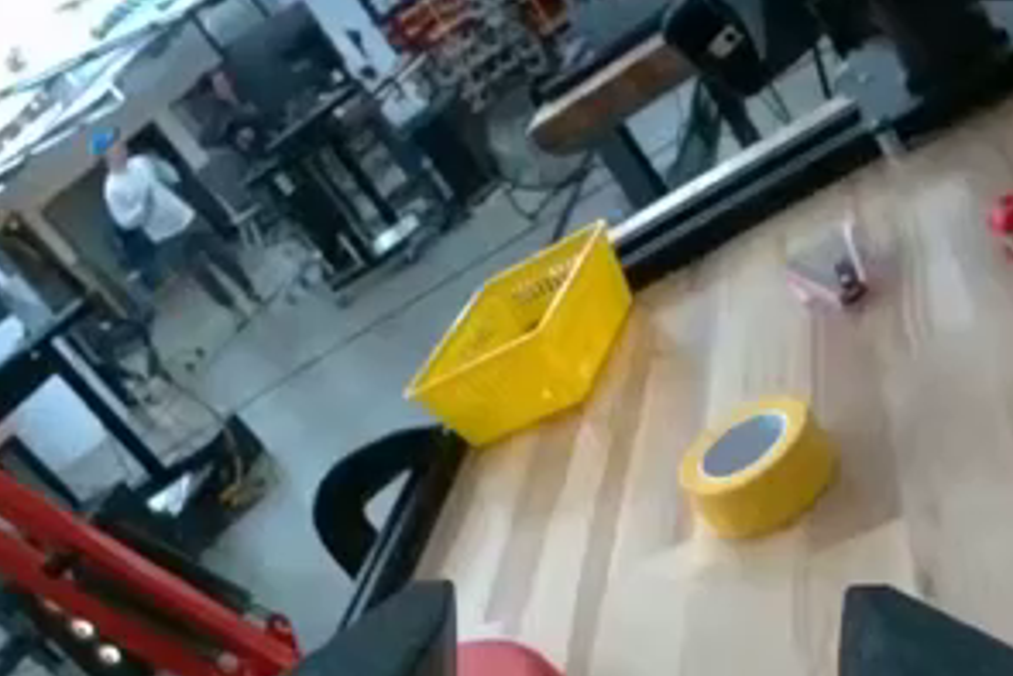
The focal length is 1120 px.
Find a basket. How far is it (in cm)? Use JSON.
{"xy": [509, 372], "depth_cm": 67.0}
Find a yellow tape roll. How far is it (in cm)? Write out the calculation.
Position in the image: (760, 458)
Edge pixels: (699, 508), (819, 428)
Size in pixels = sqrt((819 - 699)^2 + (508 - 428)^2) = 144 px
Actual size ≈ 5.7 cm
Depth = focal length * actual size / size in pixels = 1120 * 5.7 / 144 = 44.3 cm
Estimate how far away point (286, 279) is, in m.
5.02
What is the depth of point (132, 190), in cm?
480.7
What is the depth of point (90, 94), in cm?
477.7
